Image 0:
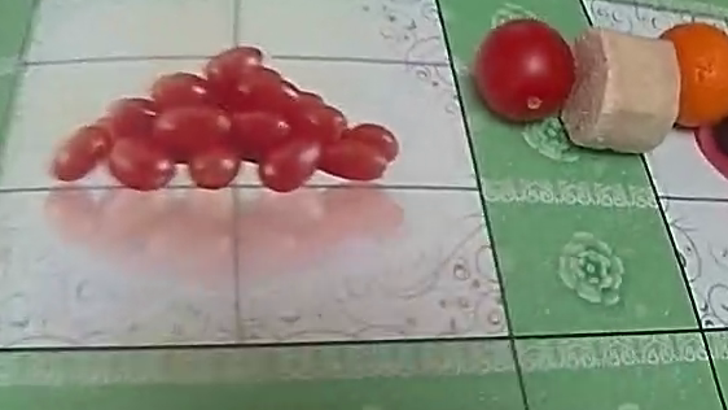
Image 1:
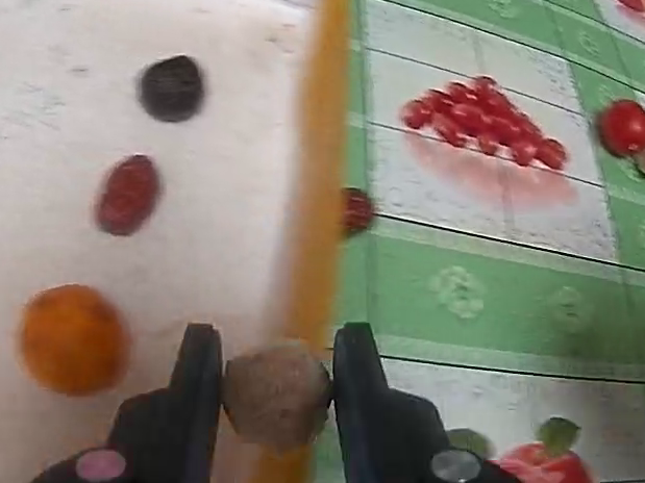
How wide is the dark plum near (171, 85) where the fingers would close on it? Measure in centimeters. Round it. 3
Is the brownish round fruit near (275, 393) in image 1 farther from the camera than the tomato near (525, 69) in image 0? no
